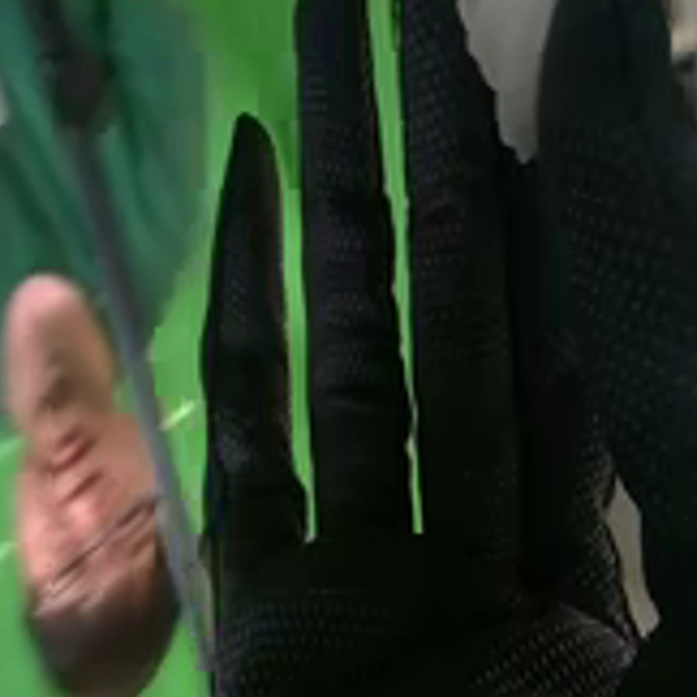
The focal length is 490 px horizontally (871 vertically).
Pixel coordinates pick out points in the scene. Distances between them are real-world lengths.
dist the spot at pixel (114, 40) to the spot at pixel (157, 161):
9.4 cm
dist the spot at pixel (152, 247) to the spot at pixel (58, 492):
20.0 cm
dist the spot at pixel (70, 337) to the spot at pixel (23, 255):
7.3 cm
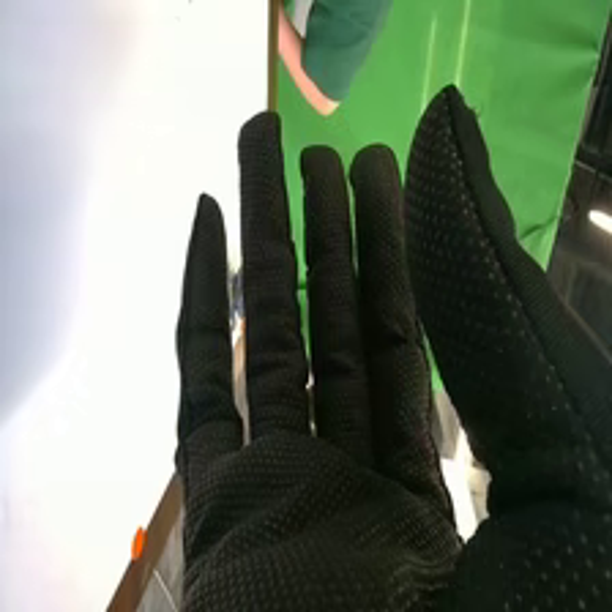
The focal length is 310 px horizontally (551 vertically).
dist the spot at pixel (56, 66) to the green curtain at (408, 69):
131.0 cm
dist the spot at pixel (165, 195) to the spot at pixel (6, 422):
12.0 cm
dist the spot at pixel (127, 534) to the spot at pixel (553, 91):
158.8 cm
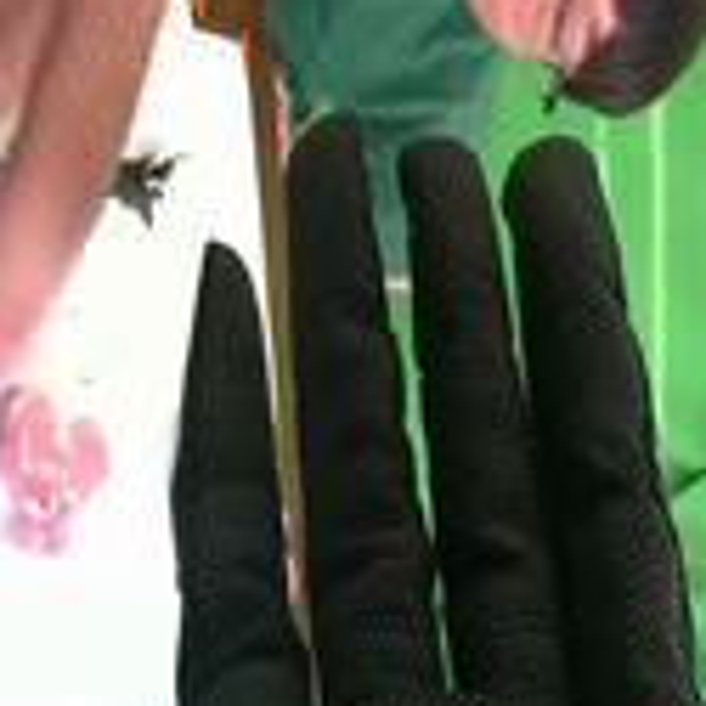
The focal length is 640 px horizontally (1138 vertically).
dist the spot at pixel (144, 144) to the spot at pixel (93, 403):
8.0 cm
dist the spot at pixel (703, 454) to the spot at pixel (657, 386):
13.8 cm
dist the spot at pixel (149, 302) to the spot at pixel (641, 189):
122.8 cm
